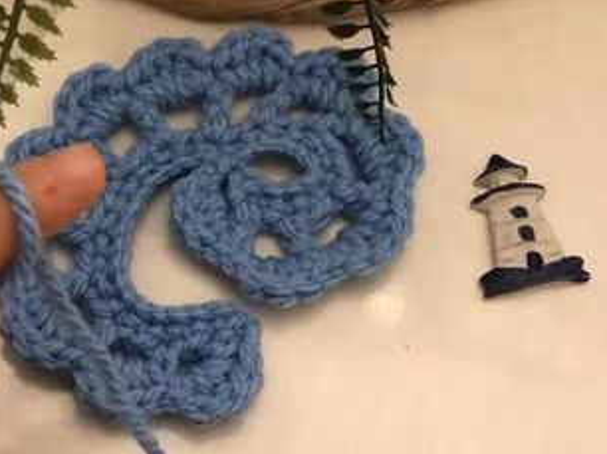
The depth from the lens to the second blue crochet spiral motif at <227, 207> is 46.7cm.
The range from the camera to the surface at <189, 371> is 45.2cm.
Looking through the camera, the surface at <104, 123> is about 47.2cm away.
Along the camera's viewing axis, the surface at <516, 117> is 49.3cm out.
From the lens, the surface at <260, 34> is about 48.0cm away.
